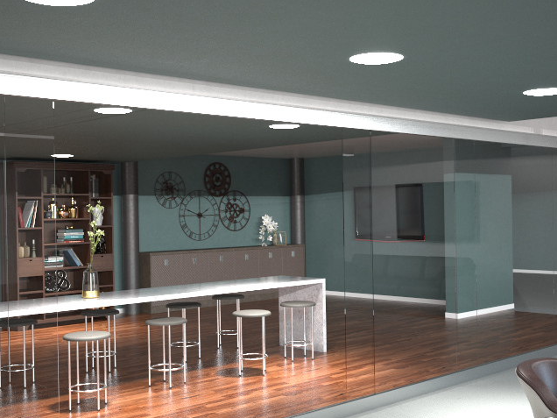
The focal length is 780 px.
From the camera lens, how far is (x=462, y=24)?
2.94 m

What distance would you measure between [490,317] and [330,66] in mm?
3281

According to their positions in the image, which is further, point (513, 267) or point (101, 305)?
point (513, 267)

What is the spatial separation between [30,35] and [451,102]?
2.94 metres

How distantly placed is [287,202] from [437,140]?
714cm

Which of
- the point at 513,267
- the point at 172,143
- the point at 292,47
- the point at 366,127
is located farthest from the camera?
the point at 172,143

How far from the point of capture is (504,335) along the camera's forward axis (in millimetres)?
6391

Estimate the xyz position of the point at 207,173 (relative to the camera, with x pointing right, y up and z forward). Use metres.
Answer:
(-1.06, 0.54, 11.70)

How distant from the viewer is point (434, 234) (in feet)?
18.8

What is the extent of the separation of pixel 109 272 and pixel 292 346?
12.8 ft

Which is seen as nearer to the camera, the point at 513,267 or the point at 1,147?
the point at 1,147

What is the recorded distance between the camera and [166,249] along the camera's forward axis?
439 inches

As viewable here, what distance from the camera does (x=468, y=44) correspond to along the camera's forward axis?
10.8 ft

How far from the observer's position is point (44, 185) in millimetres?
3634

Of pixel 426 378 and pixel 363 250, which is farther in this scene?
pixel 426 378

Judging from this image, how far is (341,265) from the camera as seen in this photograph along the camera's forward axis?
12.3 m

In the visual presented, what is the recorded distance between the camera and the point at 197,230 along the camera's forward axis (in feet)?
37.9

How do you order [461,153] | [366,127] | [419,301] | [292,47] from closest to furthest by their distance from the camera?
[292,47], [366,127], [419,301], [461,153]

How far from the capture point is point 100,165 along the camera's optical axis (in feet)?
32.3

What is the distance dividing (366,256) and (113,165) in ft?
18.2

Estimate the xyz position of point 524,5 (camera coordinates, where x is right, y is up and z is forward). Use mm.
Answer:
(852, 705, 2685)

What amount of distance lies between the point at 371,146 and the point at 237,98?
127cm

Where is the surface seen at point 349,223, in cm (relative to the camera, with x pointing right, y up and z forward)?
(46, -9, 509)
